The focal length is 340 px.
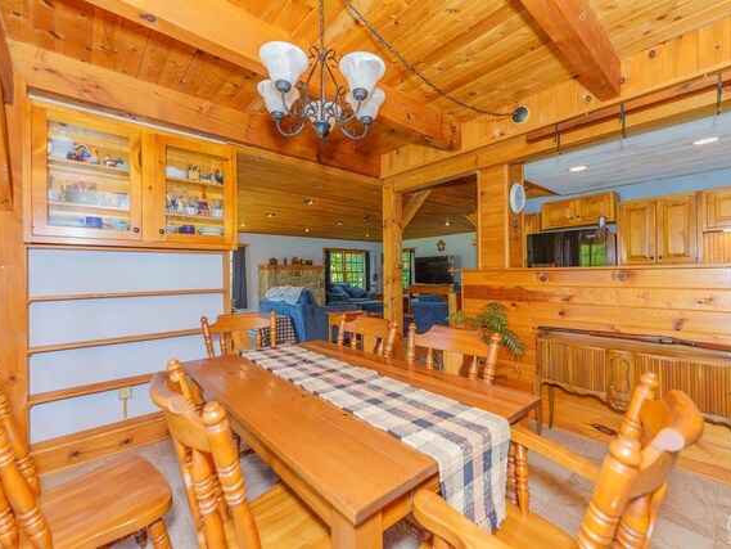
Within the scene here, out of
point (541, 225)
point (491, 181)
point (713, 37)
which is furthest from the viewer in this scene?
point (541, 225)

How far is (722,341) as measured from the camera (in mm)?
1857

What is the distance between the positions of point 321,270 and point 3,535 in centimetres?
838

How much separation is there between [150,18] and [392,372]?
1.82 metres

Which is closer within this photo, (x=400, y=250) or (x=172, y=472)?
(x=172, y=472)

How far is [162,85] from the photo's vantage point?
2.29 metres

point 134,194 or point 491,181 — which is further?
point 491,181

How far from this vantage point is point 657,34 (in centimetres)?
180

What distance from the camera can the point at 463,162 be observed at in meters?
3.02

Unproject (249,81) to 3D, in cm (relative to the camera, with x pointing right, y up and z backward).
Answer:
(-77, 129, -225)

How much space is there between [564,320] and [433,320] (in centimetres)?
312

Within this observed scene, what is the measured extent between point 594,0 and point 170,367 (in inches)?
90.7

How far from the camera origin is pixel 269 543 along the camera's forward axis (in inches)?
38.9

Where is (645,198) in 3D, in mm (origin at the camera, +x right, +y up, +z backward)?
(3441, 933, -4176)

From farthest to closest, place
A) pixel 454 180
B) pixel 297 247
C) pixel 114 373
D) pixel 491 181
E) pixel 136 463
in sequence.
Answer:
1. pixel 297 247
2. pixel 454 180
3. pixel 491 181
4. pixel 114 373
5. pixel 136 463

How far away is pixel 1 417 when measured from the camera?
1.07m

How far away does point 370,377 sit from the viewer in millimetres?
1488

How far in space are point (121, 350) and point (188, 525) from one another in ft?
4.50

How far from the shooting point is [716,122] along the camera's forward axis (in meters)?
2.47

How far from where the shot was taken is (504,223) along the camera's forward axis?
2.79m

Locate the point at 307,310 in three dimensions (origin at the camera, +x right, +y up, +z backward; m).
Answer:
(-0.83, -0.51, -4.80)

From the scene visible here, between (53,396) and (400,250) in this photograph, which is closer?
(53,396)

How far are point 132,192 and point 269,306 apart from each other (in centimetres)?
396
